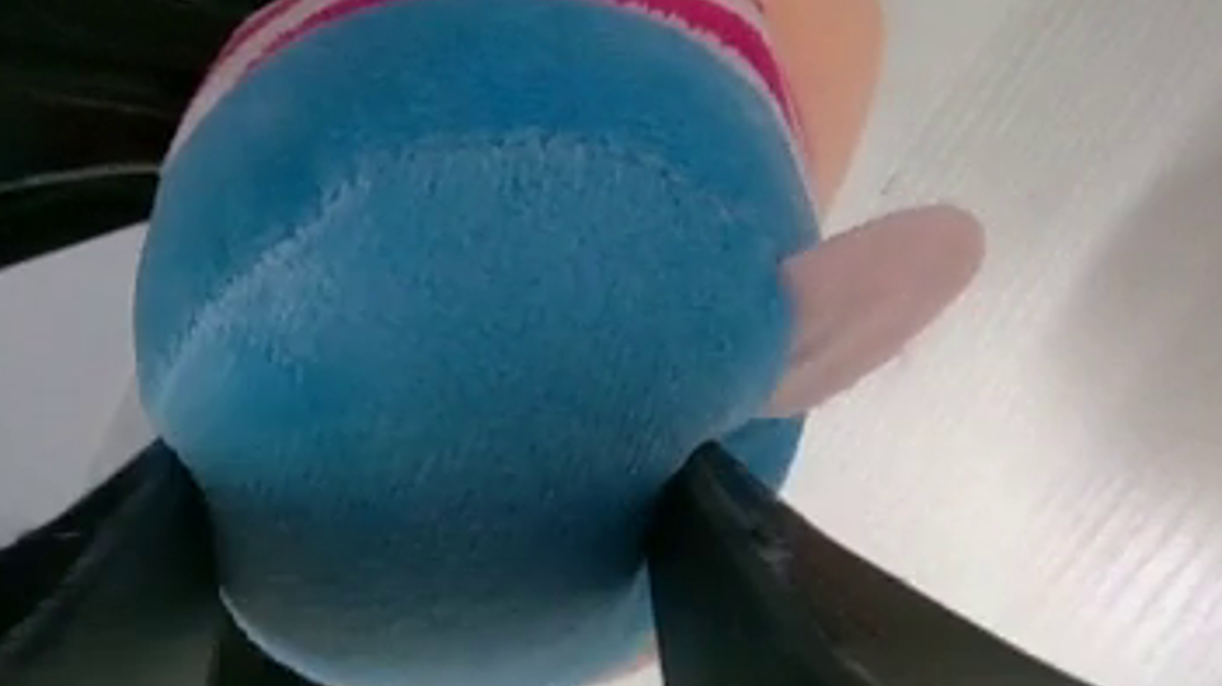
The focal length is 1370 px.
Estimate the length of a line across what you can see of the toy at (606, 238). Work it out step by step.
Real span: about 6.9 cm
Edges: (250, 21), (844, 384)
Apparent span = sqrt((844 - 250)^2 + (384 - 21)^2) = 696 px
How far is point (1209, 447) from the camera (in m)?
0.240
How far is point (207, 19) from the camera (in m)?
0.170
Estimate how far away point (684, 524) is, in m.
0.120
